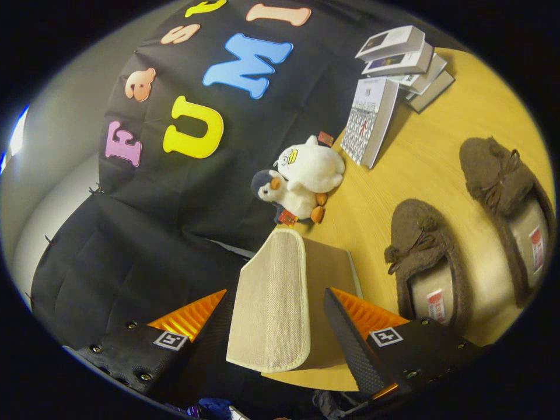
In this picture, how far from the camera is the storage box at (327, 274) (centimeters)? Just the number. 28
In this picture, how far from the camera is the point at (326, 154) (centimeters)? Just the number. 48
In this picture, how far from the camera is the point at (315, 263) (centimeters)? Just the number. 28
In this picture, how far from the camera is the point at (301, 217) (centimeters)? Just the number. 54
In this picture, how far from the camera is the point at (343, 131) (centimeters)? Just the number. 60
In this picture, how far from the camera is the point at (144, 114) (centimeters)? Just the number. 66
